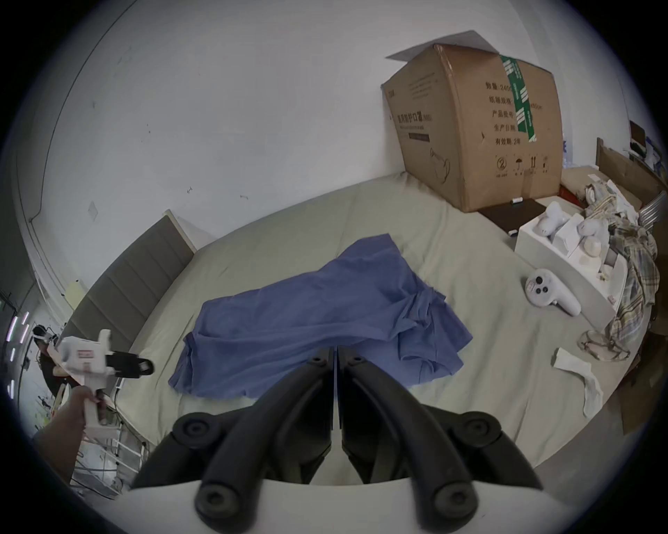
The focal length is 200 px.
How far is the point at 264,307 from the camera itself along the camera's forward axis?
18.19 inches

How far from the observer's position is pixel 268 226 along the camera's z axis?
942 millimetres

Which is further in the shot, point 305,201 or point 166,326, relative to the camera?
point 305,201

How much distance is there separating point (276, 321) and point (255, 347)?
0.076m

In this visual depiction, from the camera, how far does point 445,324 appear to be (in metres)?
0.263

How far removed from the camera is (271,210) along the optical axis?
111.1 cm

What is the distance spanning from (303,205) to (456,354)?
37.66 inches

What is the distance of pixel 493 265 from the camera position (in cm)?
32.3

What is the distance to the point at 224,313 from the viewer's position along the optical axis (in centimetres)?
50.0

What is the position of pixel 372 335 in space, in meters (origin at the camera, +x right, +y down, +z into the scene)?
(0.058, 0.103, 0.284)

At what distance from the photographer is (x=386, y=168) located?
969mm

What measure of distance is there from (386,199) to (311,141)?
20.64 inches

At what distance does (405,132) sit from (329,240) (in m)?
0.641

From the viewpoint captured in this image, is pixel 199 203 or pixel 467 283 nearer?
pixel 467 283

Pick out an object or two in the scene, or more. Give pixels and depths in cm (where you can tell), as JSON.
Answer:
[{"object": "white controller", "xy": [547, 295]}, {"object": "shirt", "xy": [307, 310], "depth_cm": 39.7}, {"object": "white sock", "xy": [591, 389]}, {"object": "large cardboard box", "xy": [476, 126], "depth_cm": 33.5}, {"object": "plaid garment", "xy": [632, 282]}]

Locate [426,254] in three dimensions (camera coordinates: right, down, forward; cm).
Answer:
(21.0, -2.9, 41.8)

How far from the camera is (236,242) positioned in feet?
3.102

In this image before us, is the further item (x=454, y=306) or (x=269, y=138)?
(x=269, y=138)
